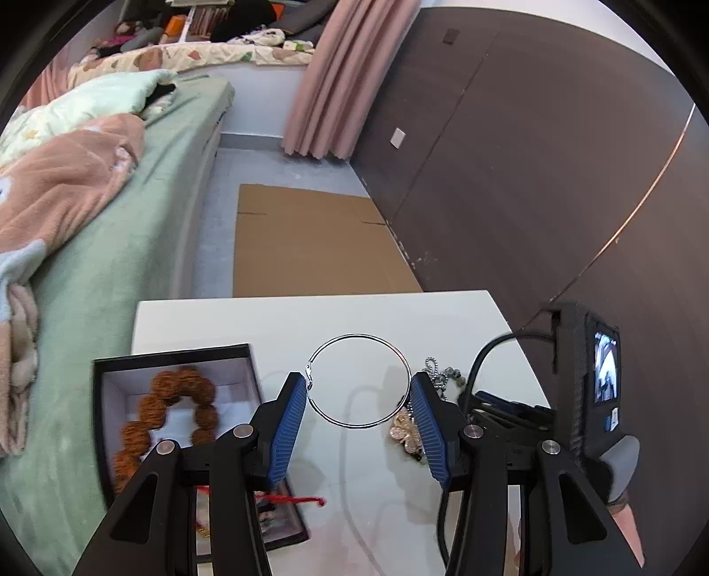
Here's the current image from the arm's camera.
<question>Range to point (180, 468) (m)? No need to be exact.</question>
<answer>0.06 m</answer>
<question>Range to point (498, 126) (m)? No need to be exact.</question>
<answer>0.64 m</answer>
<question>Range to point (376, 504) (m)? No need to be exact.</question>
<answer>0.17 m</answer>
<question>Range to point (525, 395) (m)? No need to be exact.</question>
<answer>0.28 m</answer>
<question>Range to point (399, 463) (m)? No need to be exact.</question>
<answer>0.19 m</answer>
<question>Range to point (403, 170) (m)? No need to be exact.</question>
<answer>1.11 m</answer>
